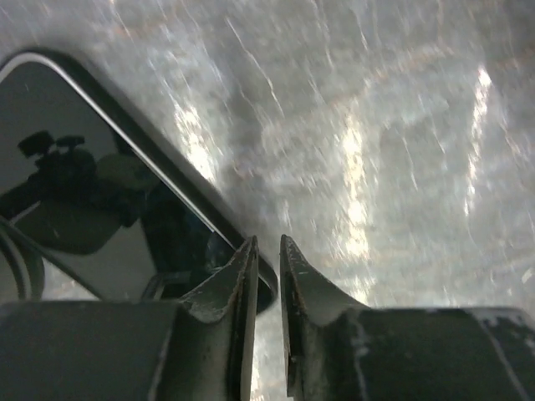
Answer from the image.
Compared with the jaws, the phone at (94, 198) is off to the left.
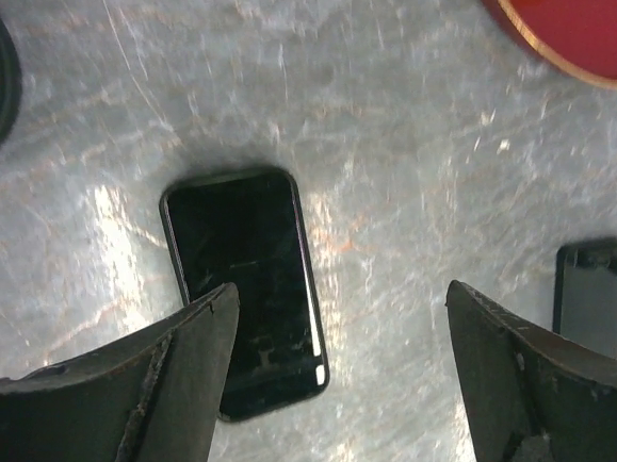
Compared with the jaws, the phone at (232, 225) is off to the left.
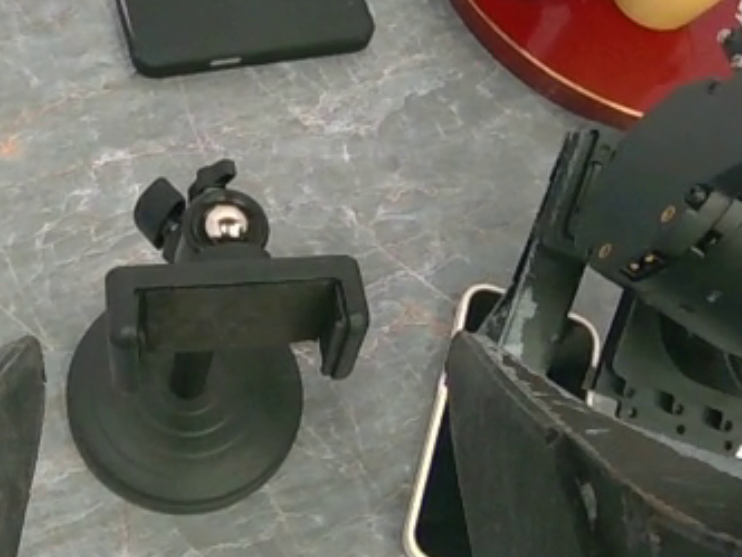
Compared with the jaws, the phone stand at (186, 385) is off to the left.
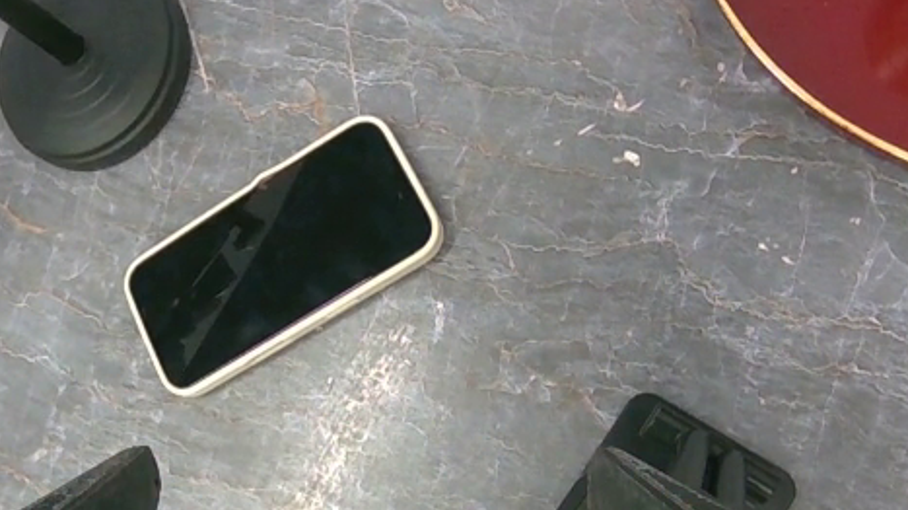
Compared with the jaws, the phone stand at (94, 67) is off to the left.
